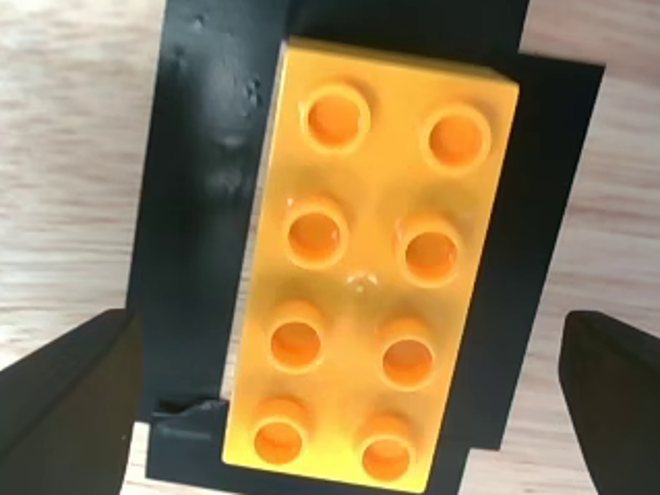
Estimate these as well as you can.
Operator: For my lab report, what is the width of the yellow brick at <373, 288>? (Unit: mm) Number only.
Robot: 32
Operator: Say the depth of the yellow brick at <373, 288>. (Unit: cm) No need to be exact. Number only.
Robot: 12
